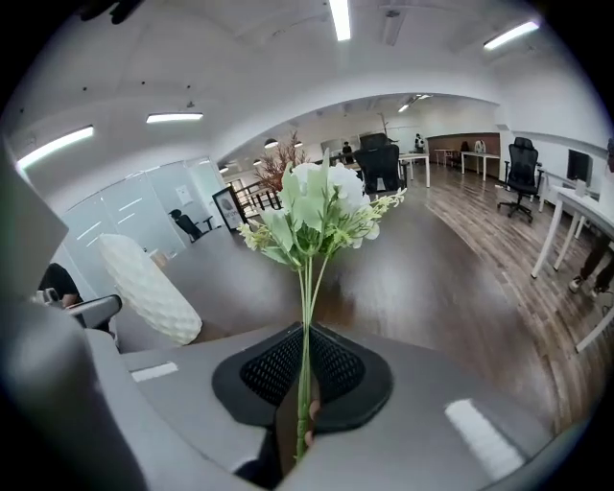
Question: Distance of the point at x=207, y=198 from the lens?
(a) 3.40 m
(b) 1.61 m
(c) 0.76 m
Answer: a

Question: Distance of the point at x=216, y=248 from the lens?
(a) 0.54 m
(b) 0.19 m
(c) 0.32 m
Answer: a

Question: Distance of the point at x=182, y=289 from the lens?
(a) 0.33 m
(b) 0.64 m
Answer: a

